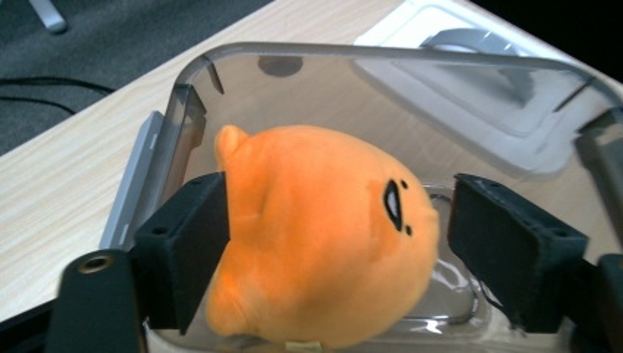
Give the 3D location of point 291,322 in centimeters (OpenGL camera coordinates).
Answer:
(-0.9, -6.9, -15.0)

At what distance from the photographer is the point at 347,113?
12.71 inches

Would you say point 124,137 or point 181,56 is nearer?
point 124,137

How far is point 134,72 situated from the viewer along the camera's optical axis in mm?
1200

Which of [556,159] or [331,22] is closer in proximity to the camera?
[556,159]

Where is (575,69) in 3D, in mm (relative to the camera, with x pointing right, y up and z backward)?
(148, 59, -176)

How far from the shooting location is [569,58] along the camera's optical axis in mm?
366

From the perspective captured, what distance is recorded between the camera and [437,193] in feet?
0.930

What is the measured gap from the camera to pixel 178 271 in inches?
2.61

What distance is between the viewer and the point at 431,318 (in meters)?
0.236

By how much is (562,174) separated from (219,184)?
13.04 inches

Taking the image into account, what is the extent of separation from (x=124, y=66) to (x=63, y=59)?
242 mm

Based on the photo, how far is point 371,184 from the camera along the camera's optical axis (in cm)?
16.0

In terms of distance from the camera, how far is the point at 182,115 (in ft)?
0.536

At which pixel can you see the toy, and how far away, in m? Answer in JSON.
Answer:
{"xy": [323, 227], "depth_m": 0.147}

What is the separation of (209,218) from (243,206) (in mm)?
78

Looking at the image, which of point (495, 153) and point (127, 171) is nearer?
point (127, 171)

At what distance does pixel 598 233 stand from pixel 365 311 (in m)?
0.247
